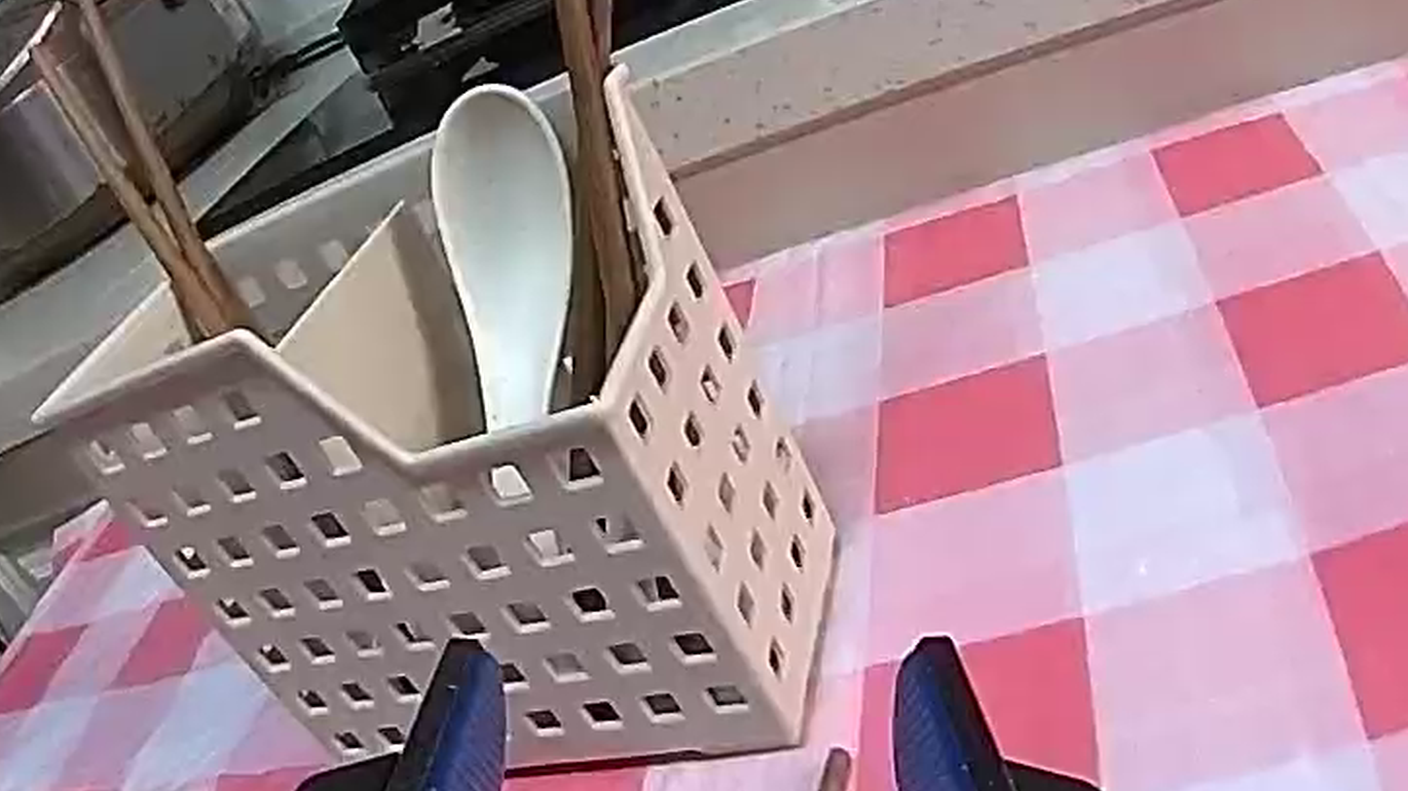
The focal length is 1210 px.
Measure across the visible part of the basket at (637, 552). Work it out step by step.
True size: about 13.5 cm
Edge pixels: (341, 269), (572, 763)
Apparent size = sqrt((572 - 341)^2 + (763 - 269)^2) = 545 px
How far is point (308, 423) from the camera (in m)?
0.243
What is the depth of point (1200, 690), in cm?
23.8
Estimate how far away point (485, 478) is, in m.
0.244
